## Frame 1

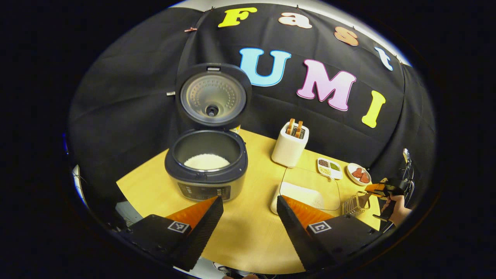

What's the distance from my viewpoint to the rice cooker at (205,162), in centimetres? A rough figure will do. 40 cm.
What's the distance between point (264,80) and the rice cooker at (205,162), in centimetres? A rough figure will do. 59 cm.
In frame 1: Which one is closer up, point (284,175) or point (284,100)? Point (284,175).
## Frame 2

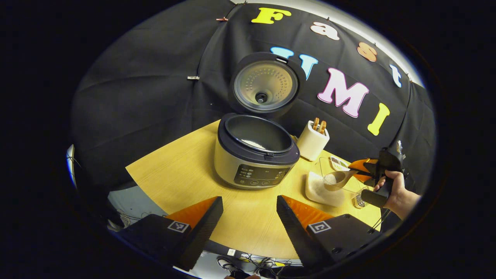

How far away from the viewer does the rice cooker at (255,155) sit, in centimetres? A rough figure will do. 26 cm.
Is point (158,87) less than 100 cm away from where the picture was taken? Yes.
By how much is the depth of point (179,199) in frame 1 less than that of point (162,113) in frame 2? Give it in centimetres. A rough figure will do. 37 cm.
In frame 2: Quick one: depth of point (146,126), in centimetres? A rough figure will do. 60 cm.
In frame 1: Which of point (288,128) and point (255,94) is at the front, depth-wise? Point (288,128).
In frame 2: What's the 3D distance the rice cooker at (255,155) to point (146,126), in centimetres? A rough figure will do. 77 cm.
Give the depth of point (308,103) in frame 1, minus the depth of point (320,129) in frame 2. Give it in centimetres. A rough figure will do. 10 cm.
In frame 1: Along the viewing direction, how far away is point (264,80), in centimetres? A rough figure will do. 64 cm.
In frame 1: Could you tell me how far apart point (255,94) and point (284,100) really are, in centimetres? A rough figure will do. 18 cm.
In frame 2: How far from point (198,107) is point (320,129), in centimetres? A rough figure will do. 85 cm.
